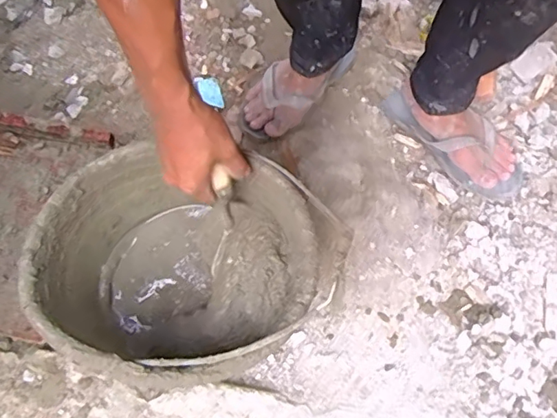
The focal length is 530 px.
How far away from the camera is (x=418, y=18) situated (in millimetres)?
969

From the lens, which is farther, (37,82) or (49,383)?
(37,82)

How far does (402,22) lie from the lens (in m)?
0.96

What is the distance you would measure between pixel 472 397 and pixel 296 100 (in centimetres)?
49.6

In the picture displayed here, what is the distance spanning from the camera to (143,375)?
485 mm

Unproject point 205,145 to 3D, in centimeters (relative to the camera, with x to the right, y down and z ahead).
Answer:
(-7.1, -6.1, 50.8)

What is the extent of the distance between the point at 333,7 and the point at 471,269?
1.332ft

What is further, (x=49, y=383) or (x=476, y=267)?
(x=476, y=267)

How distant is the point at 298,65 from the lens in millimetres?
877

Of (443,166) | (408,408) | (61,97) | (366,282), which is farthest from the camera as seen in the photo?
(61,97)

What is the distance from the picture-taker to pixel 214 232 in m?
0.62

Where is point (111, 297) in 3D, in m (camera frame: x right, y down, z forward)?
(-0.213, 0.112, 0.669)

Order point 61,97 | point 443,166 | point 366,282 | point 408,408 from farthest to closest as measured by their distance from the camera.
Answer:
point 61,97, point 443,166, point 366,282, point 408,408

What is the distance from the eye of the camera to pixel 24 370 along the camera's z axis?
2.153ft

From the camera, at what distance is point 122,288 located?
67.4 cm

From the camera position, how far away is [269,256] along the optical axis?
1.970ft

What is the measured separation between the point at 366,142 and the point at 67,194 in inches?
19.12

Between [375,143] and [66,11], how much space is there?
2.000ft

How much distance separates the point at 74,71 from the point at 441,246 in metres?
0.69

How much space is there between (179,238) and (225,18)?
0.47 meters

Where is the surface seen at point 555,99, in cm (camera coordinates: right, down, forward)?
(45.0, -17.8, 85.6)

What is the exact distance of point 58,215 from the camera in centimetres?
58.7

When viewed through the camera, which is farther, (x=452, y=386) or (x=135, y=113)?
(x=135, y=113)
